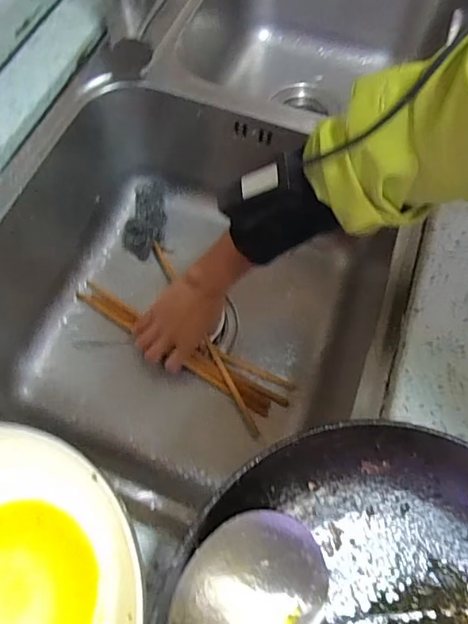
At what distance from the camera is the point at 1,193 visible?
0.442 metres

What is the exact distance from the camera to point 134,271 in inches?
24.82

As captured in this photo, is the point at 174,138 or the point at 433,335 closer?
the point at 433,335

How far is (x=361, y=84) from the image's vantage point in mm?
302

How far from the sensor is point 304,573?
0.310 meters

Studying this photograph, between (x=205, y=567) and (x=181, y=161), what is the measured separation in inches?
18.65

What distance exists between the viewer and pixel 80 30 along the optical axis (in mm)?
494

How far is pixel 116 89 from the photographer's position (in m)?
0.503

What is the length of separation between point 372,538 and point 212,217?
43.4cm

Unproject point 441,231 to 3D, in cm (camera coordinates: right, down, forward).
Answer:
(18.2, -7.3, 41.2)

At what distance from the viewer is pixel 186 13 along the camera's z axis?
1.743 feet

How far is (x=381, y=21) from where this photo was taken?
2.202 ft

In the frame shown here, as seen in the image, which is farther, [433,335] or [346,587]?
[433,335]

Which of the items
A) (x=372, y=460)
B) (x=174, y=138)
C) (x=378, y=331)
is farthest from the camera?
(x=174, y=138)

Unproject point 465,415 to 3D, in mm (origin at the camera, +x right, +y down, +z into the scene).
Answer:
(168, 72, 358)

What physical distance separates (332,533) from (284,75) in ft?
2.170

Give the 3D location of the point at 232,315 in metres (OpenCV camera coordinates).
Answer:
(-0.003, 0.000, 0.604)

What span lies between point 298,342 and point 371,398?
0.213 meters

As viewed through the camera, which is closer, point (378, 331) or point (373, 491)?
point (373, 491)

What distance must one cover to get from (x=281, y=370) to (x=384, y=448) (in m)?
0.262

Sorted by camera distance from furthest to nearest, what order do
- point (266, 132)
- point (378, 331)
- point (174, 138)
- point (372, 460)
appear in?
point (174, 138)
point (266, 132)
point (378, 331)
point (372, 460)

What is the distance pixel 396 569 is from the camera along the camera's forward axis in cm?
32.1

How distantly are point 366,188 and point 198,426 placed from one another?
352 millimetres
